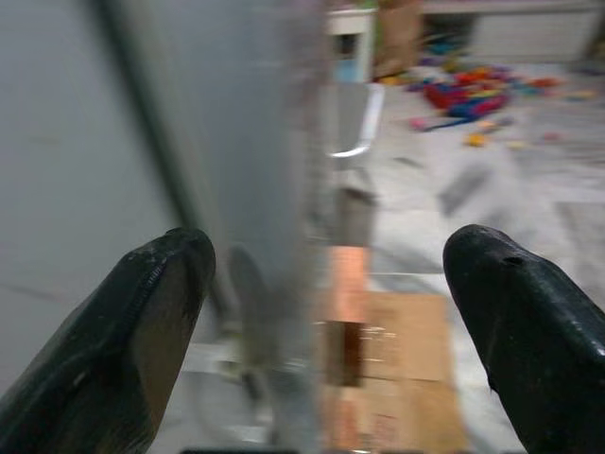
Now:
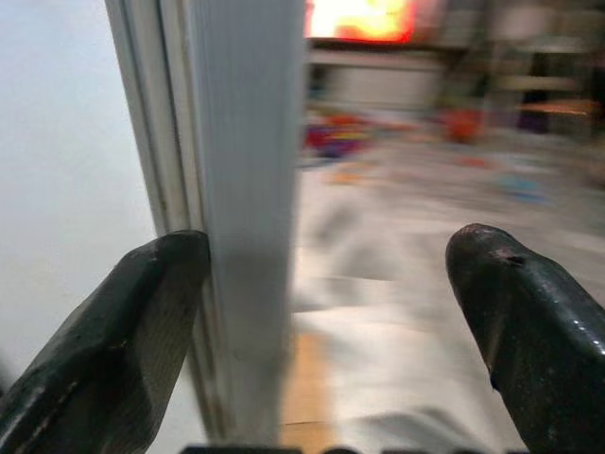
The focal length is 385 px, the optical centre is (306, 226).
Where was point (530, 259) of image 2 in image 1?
on the gripper
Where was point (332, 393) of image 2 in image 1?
[454, 356]
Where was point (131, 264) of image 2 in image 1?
on the gripper
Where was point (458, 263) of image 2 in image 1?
on the gripper
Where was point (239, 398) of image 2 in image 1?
hidden
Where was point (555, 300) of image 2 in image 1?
on the gripper
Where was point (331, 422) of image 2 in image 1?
[452, 383]
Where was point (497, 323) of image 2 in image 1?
on the gripper
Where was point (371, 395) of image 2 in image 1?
hidden
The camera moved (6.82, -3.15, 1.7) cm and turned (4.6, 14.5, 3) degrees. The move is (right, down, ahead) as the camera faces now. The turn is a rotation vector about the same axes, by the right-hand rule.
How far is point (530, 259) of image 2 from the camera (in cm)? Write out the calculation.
Match in image 1: it moves with the camera, so can't triangulate
Depth by eye ≈ 7.4 cm
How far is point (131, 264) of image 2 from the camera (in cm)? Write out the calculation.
Match in image 1: it moves with the camera, so can't triangulate
Depth by eye ≈ 7.3 cm
